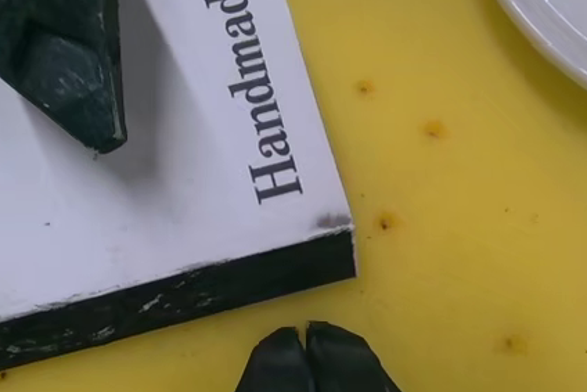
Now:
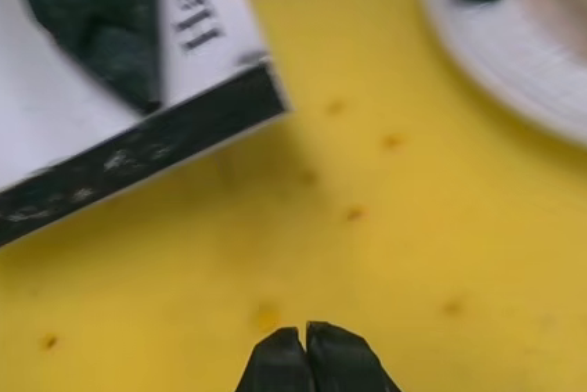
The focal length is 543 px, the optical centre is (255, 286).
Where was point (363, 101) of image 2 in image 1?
[399, 81]
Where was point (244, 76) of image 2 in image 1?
moved
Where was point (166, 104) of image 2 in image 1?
moved
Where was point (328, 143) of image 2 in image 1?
[355, 132]
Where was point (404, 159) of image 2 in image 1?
[449, 154]
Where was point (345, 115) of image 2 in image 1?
[376, 98]
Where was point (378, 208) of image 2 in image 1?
[416, 214]
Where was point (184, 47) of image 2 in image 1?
moved
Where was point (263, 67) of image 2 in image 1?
moved
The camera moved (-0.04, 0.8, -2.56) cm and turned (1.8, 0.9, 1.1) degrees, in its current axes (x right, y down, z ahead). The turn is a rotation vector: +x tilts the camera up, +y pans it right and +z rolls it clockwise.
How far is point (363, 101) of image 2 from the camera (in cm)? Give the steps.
Same point in image 1: (399, 81)
Lens distortion: small
Corrected for the turn = (399, 81) rotated by (-1.8, -0.9, -1.1) degrees = (385, 98)
Parallax in x = 385 - 363 = 22 px
Pixels from centre = 385 - 255 = 130 px
Depth = (focal length × move right - pixels from centre × move ahead) / parallax = (543 × (-0.04) - 130 × (-2.56)) / 22 = (-21.72 - (-332.8)) / 22 = 311.08 / 22 = 14.1 cm
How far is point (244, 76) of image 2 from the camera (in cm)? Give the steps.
Same point in image 1: it moved, so can't triangulate
Estimated depth ≈ 11.1 cm
